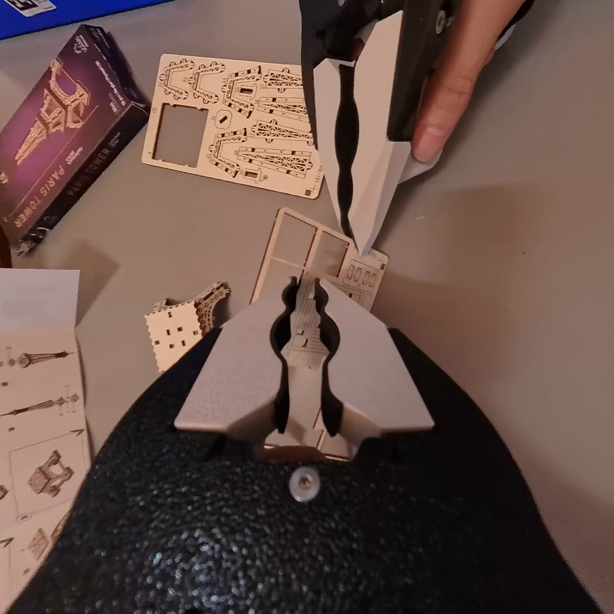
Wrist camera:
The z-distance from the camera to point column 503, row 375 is seventeen centimetres.
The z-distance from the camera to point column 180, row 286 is twenty-three centimetres.
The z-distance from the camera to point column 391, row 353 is nine centimetres.
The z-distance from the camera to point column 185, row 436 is six centimetres.
